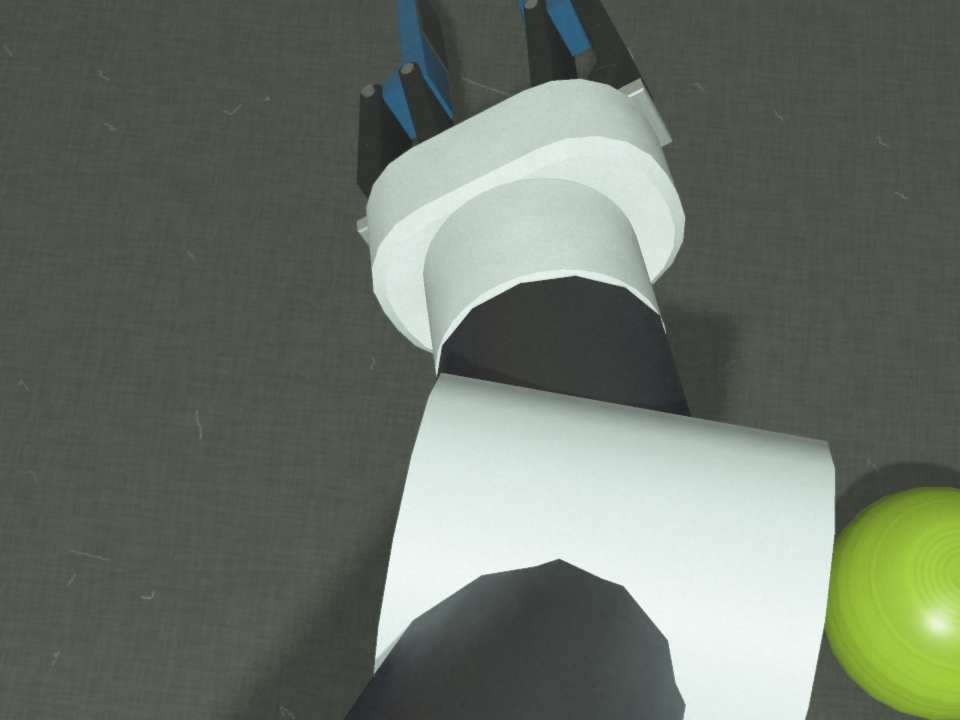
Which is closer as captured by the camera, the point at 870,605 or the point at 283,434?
the point at 870,605

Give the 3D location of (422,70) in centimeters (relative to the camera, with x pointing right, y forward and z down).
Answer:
(-1.9, 49.8, -9.3)

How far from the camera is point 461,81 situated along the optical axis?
2.153 feet

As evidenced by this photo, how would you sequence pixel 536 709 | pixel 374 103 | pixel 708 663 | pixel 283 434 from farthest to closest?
1. pixel 283 434
2. pixel 374 103
3. pixel 708 663
4. pixel 536 709

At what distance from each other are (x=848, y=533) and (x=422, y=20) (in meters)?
0.23

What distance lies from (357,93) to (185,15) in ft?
0.28

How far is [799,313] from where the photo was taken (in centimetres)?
61.5

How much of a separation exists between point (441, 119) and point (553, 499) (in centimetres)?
20.7

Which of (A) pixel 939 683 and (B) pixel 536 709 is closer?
(B) pixel 536 709

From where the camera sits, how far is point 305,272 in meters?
0.62

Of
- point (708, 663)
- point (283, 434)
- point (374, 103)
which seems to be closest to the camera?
point (708, 663)

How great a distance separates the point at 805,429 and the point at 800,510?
29.6 cm

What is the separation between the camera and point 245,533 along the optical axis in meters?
0.58

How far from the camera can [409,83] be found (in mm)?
490

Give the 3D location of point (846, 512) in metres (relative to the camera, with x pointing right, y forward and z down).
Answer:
(0.138, 0.583, 0.058)

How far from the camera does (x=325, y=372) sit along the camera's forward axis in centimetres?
60.6

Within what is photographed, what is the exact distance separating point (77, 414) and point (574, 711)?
1.210 feet

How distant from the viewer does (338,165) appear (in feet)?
2.10

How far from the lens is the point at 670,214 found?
1.368 ft

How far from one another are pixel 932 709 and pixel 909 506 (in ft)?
0.22

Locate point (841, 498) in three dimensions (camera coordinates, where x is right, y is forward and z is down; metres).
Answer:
(0.137, 0.585, 0.052)

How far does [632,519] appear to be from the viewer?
0.996 feet

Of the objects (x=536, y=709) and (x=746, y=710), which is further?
(x=746, y=710)
